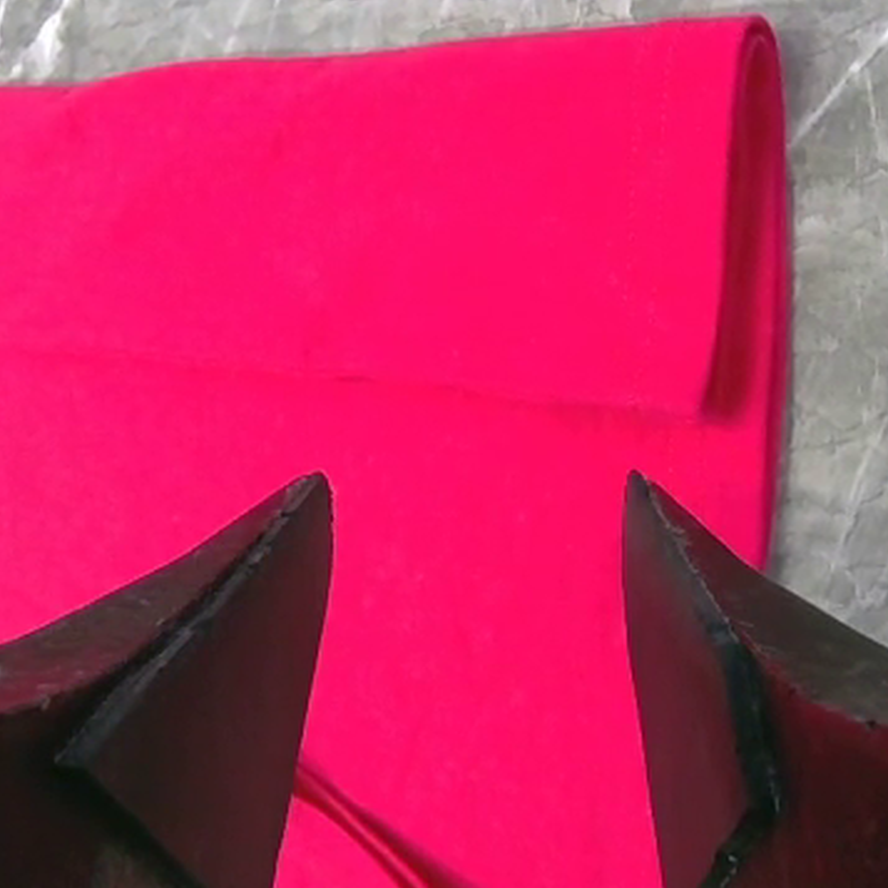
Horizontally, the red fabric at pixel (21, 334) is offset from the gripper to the left.
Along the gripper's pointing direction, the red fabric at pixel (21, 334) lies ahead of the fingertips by 13.1cm.
